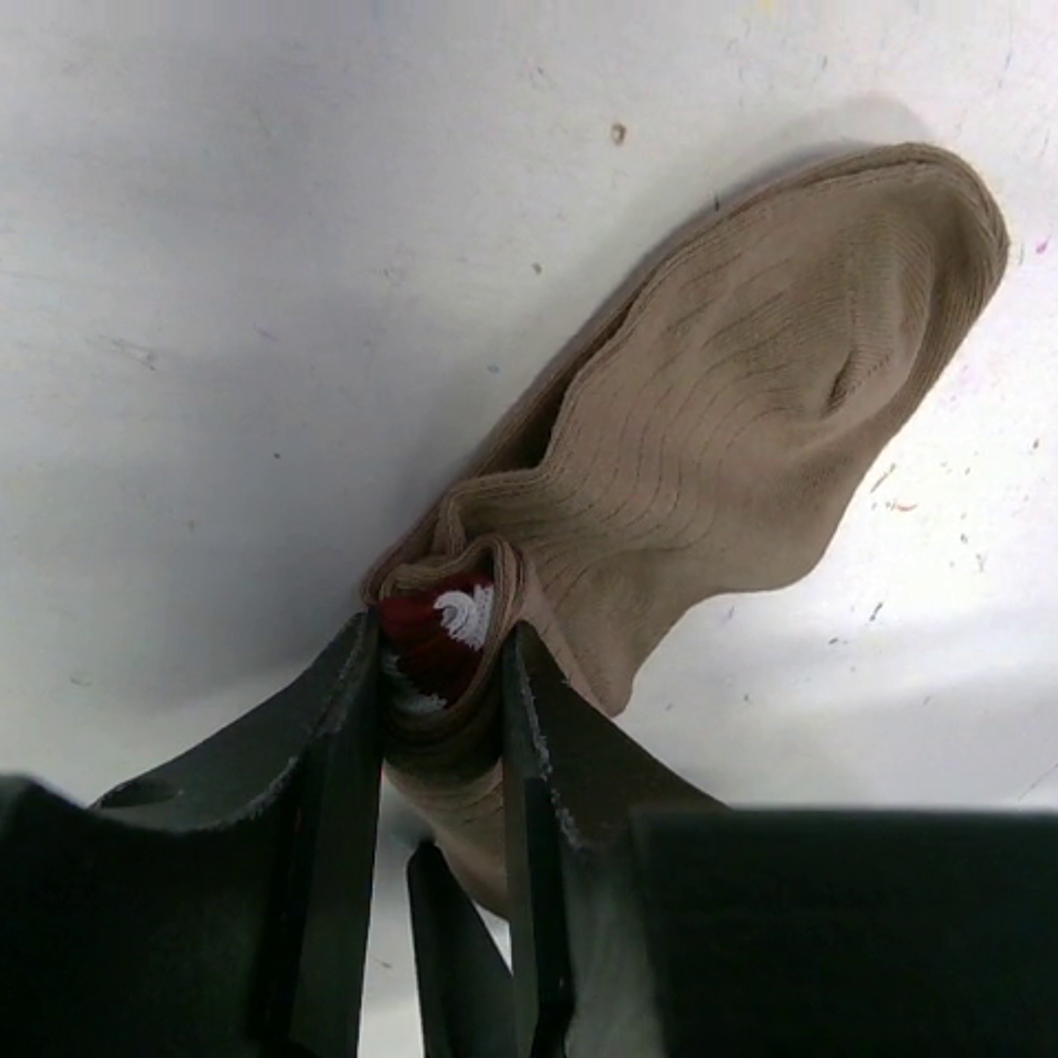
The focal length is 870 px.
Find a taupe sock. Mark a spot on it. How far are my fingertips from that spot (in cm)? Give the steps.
Where the fingertips would meet: at (447, 637), depth ≈ 14.9 cm
Taupe sock: at (688, 452), depth ≈ 16.3 cm
Ahead = object depth - fingertip depth = 16.3 - 14.9 = 1.4 cm
Right of the fingertips ≈ 4.5 cm
Down from the fingertips ≈ -3.3 cm
Distance = sqrt(ahead^2 + right^2 + down^2) = sqrt(1.4^2 + 4.5^2 + (-3.3)^2) = 5.8 cm
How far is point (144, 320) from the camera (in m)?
0.113
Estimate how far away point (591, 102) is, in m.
0.125
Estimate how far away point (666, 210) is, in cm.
14.1
